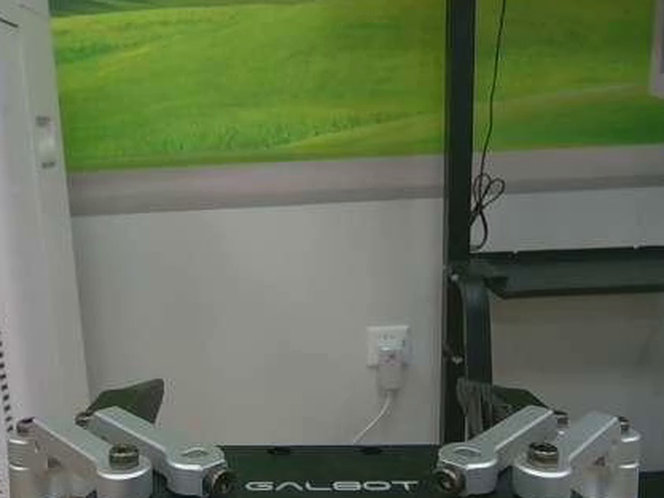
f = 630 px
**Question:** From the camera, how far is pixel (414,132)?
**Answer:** About 1.2 m.

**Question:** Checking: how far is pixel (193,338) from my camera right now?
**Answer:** About 1.2 m.

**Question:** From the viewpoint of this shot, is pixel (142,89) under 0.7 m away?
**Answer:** Nope.

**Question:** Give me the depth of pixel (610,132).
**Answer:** About 1.3 m.

